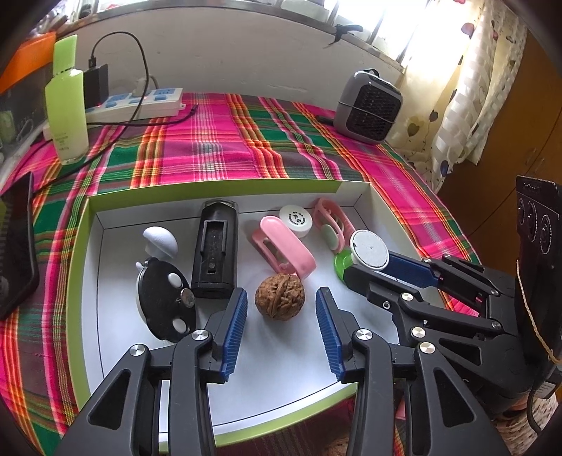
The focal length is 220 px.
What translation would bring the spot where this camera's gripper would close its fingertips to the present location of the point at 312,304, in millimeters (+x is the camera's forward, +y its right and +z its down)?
(14, 22, 11)

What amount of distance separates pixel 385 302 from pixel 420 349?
0.05 metres

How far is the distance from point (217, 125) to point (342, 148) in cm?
19.4

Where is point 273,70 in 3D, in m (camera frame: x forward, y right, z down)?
(0.400, -0.018, -0.400)

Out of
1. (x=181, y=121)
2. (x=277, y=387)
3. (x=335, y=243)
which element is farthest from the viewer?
(x=181, y=121)

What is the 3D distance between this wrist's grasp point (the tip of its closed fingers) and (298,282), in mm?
15

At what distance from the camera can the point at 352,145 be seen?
343 mm

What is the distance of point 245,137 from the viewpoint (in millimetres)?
255

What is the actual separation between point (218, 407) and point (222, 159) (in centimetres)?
21.5

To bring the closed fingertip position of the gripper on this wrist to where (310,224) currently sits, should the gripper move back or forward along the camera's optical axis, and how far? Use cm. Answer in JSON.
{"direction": "forward", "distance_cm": 3.1}

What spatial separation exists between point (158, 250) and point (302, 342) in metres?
0.10

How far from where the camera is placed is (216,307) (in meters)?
0.12

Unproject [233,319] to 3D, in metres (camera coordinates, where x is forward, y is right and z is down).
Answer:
(0.090, -0.021, 0.036)

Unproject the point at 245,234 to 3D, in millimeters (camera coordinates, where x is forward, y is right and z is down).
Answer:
(161, -27, -3)

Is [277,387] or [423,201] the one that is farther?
[423,201]

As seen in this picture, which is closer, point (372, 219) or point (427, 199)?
point (372, 219)

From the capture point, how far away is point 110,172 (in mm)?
160

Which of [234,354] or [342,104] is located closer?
[234,354]

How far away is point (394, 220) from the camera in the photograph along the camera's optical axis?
0.17m

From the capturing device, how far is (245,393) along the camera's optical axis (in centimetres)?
9.8

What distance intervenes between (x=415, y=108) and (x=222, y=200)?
683 mm

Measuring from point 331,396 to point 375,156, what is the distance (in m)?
0.38

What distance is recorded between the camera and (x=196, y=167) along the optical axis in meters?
0.19

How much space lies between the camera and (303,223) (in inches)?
6.29

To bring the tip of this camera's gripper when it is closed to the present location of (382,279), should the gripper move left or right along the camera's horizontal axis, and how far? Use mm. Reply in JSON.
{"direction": "right", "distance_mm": 63}

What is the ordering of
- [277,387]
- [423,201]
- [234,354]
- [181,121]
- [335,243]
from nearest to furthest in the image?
[234,354], [277,387], [335,243], [181,121], [423,201]

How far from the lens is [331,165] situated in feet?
0.84
